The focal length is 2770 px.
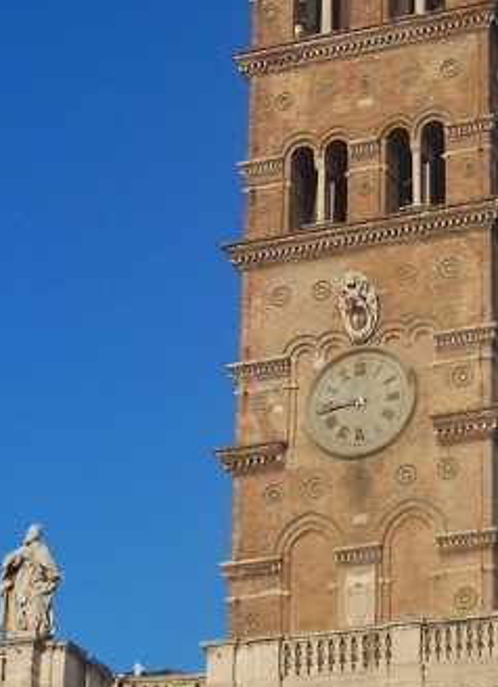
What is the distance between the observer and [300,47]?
255ft

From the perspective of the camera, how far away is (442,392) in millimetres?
71573

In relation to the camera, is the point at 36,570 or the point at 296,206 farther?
the point at 296,206

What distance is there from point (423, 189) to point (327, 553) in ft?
34.4

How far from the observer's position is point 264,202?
76.5 meters

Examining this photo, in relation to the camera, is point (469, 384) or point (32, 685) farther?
point (469, 384)

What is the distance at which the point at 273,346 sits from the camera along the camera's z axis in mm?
74412

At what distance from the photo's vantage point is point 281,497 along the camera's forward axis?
72536 millimetres

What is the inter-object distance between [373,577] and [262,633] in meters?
3.15

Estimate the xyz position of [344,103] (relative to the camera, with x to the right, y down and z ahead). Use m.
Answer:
(2.64, -6.64, 76.55)

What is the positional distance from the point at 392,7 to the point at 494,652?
28338 millimetres

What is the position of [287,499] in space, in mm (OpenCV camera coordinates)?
(1008, 4057, 72415)

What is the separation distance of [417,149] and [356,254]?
134 inches

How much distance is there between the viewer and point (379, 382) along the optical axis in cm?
7261

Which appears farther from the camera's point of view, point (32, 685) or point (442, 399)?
point (442, 399)

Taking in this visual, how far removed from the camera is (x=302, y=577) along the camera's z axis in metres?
71.5

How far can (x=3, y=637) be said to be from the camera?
5881 cm

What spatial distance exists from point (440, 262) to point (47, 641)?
2039 cm

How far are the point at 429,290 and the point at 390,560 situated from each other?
7361 mm

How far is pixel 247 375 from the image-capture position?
74.1m

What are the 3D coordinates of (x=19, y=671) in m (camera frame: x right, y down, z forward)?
(-4.63, 6.61, 56.27)
